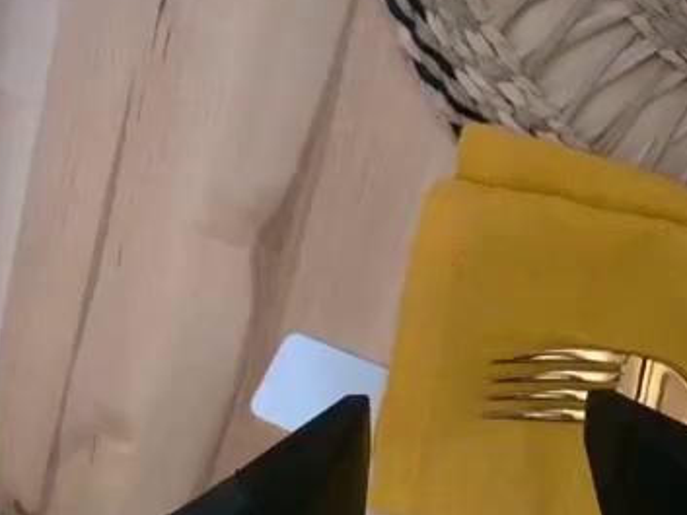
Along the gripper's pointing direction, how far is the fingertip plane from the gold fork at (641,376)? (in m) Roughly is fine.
0.08 meters

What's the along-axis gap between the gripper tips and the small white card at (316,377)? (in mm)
127 millimeters

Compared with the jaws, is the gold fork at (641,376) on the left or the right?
Right

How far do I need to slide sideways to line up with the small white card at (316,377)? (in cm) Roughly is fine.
5 centimeters to the left

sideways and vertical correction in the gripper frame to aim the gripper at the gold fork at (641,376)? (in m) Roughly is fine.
0.06 meters to the right, then 0.03 meters down

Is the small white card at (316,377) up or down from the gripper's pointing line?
Down

